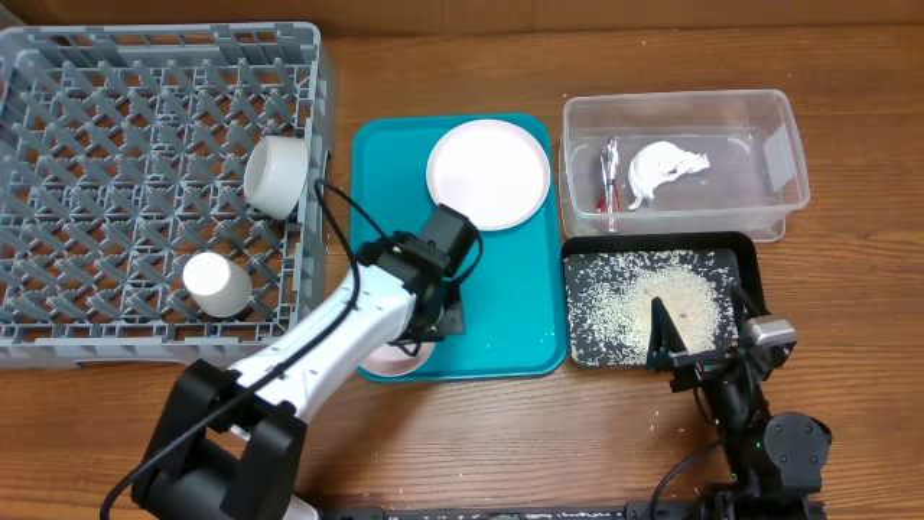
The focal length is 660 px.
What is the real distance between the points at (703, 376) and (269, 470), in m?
0.45
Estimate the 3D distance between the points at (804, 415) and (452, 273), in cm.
35.7
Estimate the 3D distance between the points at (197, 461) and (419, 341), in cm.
35.0
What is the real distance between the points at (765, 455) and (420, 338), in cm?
37.6
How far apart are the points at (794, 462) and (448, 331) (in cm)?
37.5
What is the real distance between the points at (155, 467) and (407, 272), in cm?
25.2
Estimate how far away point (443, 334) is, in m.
0.77
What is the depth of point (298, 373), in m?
0.47
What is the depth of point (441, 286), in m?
0.61
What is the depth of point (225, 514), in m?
0.44
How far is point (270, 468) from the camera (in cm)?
42.1
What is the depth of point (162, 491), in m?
0.45
